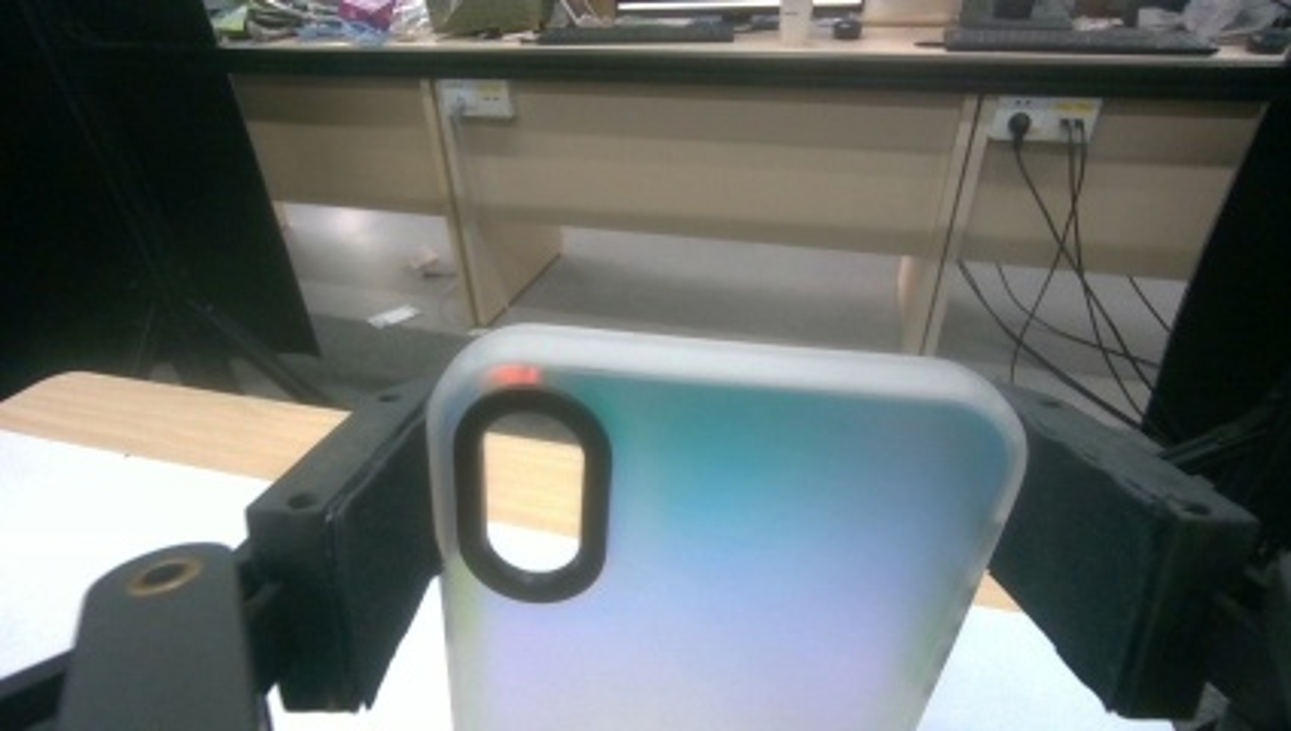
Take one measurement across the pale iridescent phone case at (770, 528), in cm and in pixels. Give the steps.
Physical span ~ 6.9 cm
Opposite edges: (436, 528), (1000, 528)
Apparent span = 1000 - 436 = 564 px
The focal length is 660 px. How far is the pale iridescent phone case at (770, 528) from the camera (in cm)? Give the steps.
Depth = focal length * physical span / apparent span = 660 * 6.9 / 564 = 8.1 cm
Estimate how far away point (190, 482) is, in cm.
42.1
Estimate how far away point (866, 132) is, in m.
1.364
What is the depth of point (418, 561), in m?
0.086
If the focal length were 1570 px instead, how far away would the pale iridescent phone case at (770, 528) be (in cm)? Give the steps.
Depth = focal length * physical span / apparent span = 1570 * 6.9 / 564 = 19.2 cm
